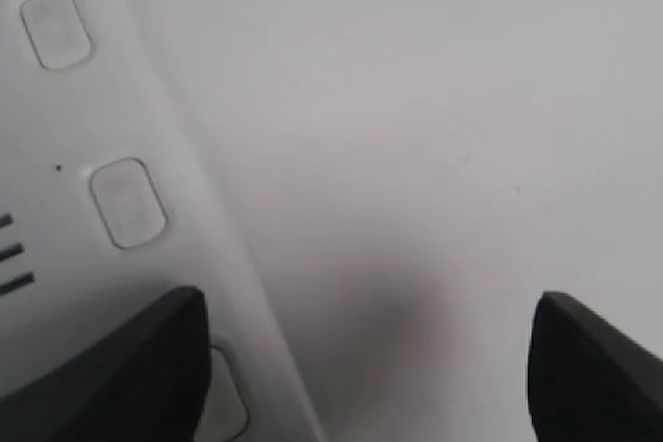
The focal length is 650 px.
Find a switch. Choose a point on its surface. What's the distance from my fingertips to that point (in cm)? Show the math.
Where the fingertips would meet: at (369, 371), depth ≈ 12.0 cm
Switch: at (122, 190), depth ≈ 13.2 cm
Ahead = object depth − fingertip depth = 13.2 − 12.0 = 1.2 cm
Right of the fingertips ≈ -5.0 cm
Down from the fingertips ≈ -3.3 cm
Distance = √(ahead² + right² + down²) = √(1.2² + (-5.0)² + (-3.3)²) = 6.1 cm
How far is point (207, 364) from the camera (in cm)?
10.6
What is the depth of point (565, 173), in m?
0.168
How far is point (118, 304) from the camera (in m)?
0.127
